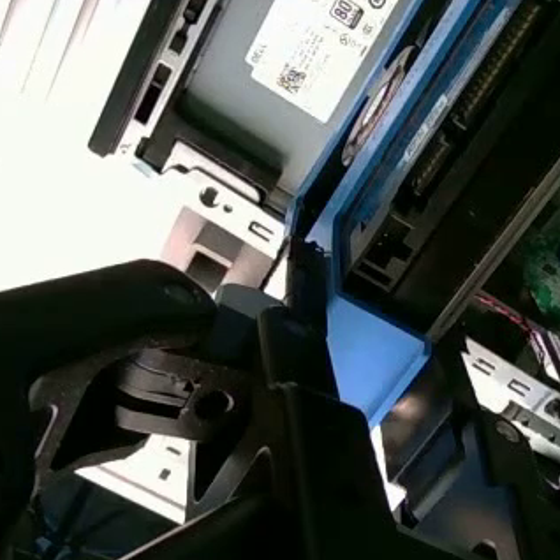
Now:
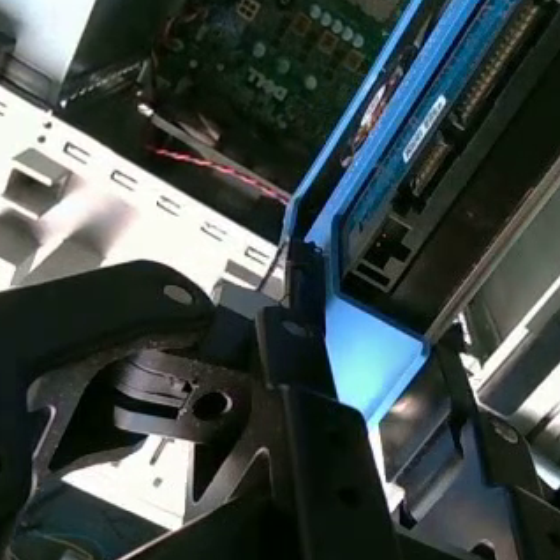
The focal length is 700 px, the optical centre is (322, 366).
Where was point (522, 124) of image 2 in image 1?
moved
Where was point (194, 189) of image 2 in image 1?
hidden
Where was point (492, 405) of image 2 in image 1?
out of view
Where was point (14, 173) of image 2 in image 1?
[196, 255]
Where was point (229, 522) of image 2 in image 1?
on the gripper
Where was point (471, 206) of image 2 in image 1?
moved
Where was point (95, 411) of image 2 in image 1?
on the gripper
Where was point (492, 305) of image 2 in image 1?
out of view
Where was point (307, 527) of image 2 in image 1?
on the gripper
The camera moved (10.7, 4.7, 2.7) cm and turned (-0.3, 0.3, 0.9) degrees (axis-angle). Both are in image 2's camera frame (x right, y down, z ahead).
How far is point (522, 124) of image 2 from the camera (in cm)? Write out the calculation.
Match in image 1: it moved, so can't triangulate
Depth by eye ≈ 13.2 cm
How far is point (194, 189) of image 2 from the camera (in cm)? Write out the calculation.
Match in image 1: hidden, so can't triangulate
Depth by eye ≈ 30.8 cm
